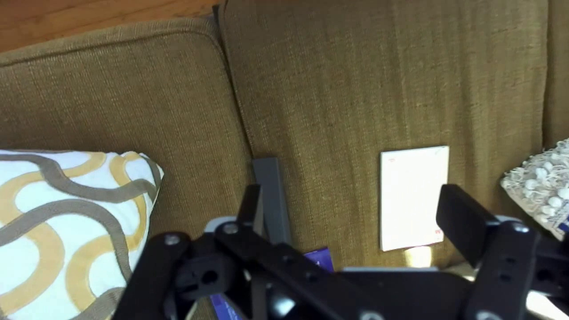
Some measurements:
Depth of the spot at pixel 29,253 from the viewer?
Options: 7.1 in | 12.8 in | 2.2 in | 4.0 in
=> 12.8 in
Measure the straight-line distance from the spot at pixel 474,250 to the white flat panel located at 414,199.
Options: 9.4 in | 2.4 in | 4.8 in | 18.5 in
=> 18.5 in
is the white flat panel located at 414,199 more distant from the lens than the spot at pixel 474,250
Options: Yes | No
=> Yes
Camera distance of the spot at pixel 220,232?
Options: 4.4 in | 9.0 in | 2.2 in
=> 4.4 in
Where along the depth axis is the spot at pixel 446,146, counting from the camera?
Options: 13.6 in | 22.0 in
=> 22.0 in
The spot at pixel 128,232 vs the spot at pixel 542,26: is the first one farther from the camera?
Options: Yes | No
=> No
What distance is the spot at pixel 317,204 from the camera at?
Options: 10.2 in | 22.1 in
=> 22.1 in
